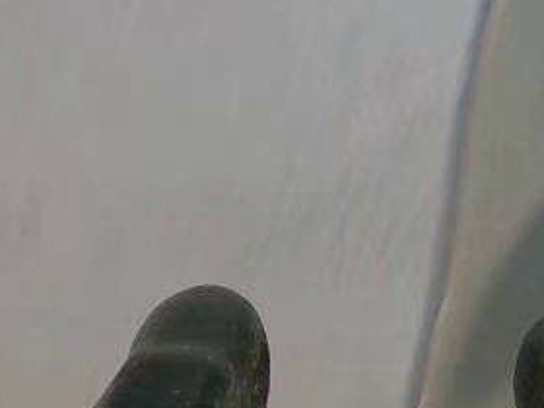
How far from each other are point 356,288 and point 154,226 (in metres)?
0.05

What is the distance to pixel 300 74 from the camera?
0.18 m

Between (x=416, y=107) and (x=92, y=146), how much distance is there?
76 mm

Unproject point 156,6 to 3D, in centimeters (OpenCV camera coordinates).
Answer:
(-2.5, -4.3, 18.1)

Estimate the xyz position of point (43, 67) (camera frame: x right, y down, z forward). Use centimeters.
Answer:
(-5.1, -3.0, 18.5)

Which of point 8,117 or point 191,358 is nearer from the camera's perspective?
point 191,358

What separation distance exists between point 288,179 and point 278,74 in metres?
0.03

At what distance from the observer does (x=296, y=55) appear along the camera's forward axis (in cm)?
18.3

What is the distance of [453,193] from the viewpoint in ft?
0.62

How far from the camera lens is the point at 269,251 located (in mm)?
195

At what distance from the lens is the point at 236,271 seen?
0.20 meters

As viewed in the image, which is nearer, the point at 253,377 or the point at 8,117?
the point at 253,377

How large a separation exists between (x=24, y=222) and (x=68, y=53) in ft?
0.14

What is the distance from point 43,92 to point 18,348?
2.53 inches

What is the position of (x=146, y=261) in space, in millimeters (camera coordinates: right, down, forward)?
(-30, 14, 195)

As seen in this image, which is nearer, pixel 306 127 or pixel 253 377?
pixel 253 377

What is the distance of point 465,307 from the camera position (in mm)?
196

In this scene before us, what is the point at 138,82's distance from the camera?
0.18 m

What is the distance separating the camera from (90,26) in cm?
18.3

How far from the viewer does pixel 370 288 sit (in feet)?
0.65
